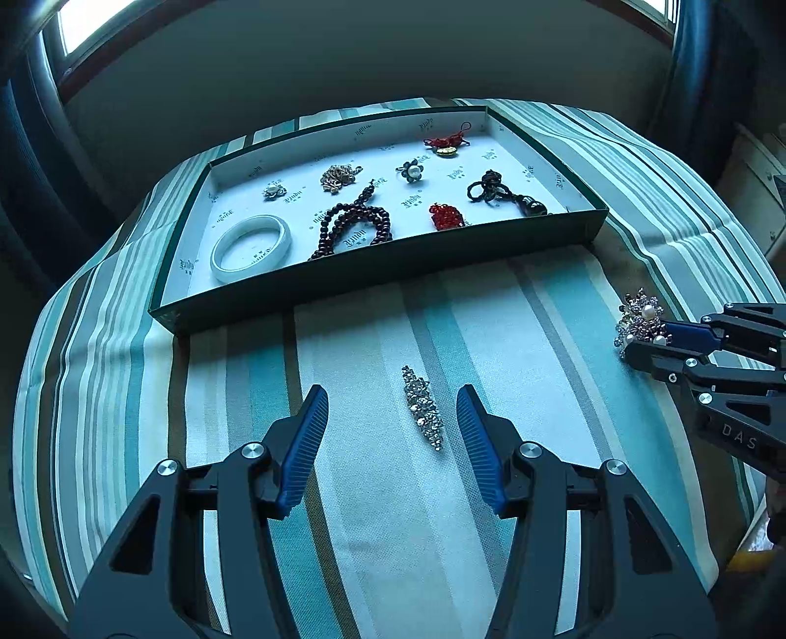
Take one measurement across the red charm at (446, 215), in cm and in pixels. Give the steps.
Real size ≈ 2.2 cm
Opposite edges: (431, 218), (461, 213)
Apparent size = √((461 - 431)² + (218 - 213)²) = 30 px
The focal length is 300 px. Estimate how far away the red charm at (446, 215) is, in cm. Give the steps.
Distance from the camera = focal length × real size / apparent size = 300 × 2.2 / 30 = 22.0 cm
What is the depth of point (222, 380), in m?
0.16
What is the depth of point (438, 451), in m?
0.13
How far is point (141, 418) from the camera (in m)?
0.15
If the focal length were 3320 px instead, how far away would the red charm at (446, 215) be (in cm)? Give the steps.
Distance from the camera = focal length × real size / apparent size = 3320 × 2.2 / 30 = 243.5 cm
